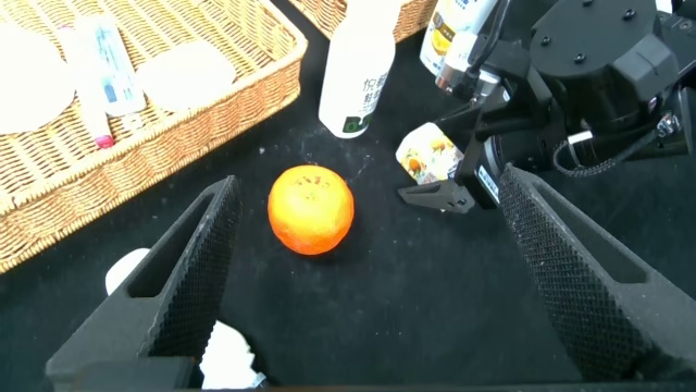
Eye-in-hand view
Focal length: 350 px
Width-wise, the orange at (310, 199) comes in at 68 mm.
The orange at (310, 199) sits 270 mm from the camera.
In the real scene, the orange at (310, 199) and the wavy white bottle at (361, 48) are separated by 134 mm, point to point.
